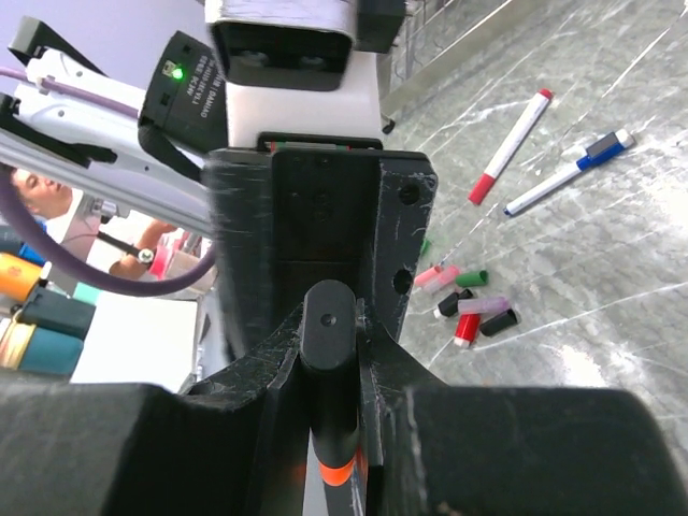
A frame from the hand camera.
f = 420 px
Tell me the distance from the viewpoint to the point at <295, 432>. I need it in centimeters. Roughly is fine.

8 centimeters

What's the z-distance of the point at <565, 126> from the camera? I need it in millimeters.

369 millimeters

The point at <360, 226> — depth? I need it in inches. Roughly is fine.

6 inches

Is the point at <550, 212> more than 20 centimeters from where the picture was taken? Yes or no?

yes

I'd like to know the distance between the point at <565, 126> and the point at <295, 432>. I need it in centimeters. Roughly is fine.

38 centimeters

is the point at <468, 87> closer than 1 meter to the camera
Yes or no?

yes

